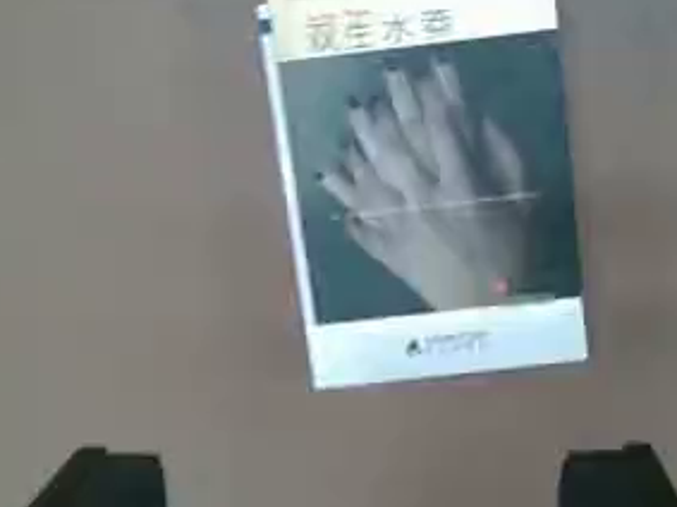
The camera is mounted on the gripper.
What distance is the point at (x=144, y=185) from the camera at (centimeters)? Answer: around 62.4 cm
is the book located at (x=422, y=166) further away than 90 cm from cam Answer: no
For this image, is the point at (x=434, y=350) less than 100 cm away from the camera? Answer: yes
